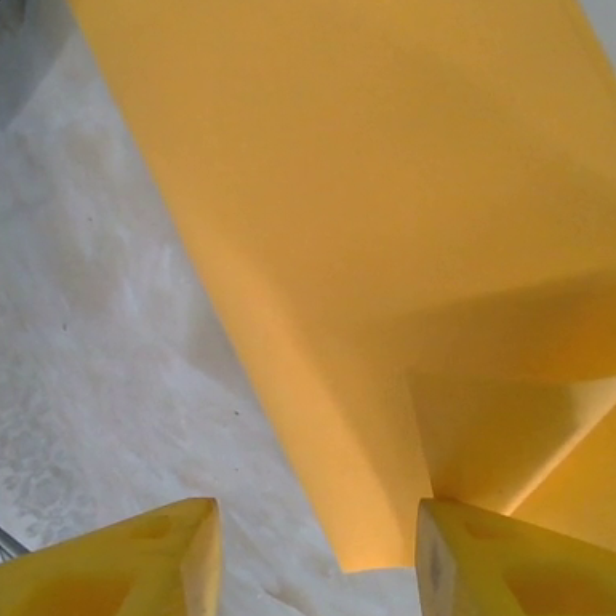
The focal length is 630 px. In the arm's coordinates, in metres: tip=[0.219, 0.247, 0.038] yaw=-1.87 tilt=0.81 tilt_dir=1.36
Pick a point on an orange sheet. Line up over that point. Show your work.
Orange sheet: pixel (472, 304)
Where the gripper would land: (432, 439)
Offset right in the picture ≈ 0.004 m
Offset up in the picture ≈ 0.029 m
Picture right, in the arm's axes = (cos(yaw), sin(yaw)) = (cos(-1.87), sin(-1.87)) = (-0.295, -0.956)
Picture up, in the arm's axes = (-sin(yaw), cos(yaw)) = (0.956, -0.295)
Move = offset right × picture right + offset up × picture up = 0.004 × (-0.295, -0.956) + 0.029 × (0.956, -0.295) = (0.027, -0.012) m
New position = tip + move = (0.219, 0.247) + (0.027, -0.012) = (0.246, 0.235) m
Length of the move = √(0.027² + (-0.012)²) = 0.030 m
Lined up already (within 0.02 m)? 0.030 ≥ 0.02, so no
